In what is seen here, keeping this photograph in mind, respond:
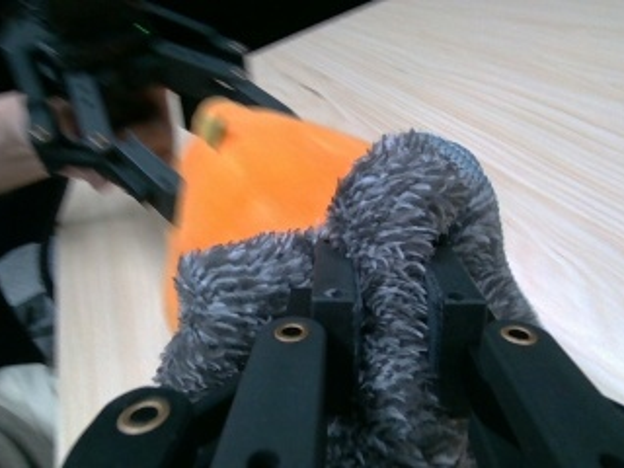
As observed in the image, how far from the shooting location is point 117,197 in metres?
0.375

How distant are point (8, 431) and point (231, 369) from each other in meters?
0.328

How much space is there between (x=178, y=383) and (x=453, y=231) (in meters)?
0.067

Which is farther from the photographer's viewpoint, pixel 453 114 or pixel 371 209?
pixel 453 114

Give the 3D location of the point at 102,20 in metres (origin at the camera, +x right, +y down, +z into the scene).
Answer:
(-0.101, -0.104, 0.211)

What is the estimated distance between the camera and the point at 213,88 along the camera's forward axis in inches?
8.38

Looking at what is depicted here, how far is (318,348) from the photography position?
6.4 cm

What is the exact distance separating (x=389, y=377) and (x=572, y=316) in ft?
0.490

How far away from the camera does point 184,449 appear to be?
0.056 m

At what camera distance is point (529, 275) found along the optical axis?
0.205m

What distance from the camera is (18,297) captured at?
4.866ft

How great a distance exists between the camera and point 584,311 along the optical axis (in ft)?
0.602

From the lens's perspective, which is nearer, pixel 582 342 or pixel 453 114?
pixel 582 342

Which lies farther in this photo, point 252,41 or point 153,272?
point 252,41

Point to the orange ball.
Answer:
(264, 176)

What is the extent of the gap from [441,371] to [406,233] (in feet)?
0.090

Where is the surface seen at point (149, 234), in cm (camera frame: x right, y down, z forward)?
(-12.0, 0.1, 32.1)

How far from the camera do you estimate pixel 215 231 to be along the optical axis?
13.0cm
